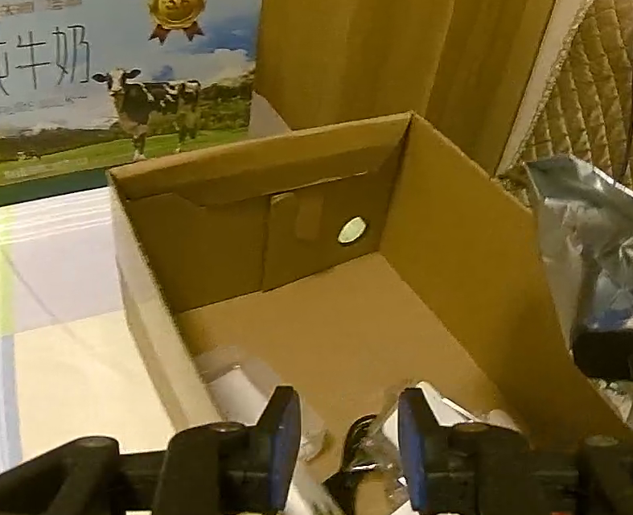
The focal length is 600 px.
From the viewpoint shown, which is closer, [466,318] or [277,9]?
[466,318]

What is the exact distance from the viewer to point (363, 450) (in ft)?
1.027

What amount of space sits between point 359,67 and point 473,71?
202 millimetres

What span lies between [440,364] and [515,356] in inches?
2.23

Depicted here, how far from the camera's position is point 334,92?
734 mm

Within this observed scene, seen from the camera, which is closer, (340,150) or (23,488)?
(23,488)

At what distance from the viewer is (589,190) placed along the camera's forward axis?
0.184 m

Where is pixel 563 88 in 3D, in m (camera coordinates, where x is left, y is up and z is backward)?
(-0.335, 0.232, -0.750)

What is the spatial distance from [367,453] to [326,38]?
0.513 meters

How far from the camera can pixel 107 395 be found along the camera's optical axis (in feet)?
1.177

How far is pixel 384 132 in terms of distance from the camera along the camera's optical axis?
395mm

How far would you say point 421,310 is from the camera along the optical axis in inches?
17.71

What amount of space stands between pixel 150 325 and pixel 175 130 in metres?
0.255

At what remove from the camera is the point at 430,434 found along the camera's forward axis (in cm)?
10.8

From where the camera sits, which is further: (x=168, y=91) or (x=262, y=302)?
(x=168, y=91)

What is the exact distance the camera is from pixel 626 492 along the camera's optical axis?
7.2 centimetres

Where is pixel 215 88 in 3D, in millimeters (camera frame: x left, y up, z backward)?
(86, 142, -491)
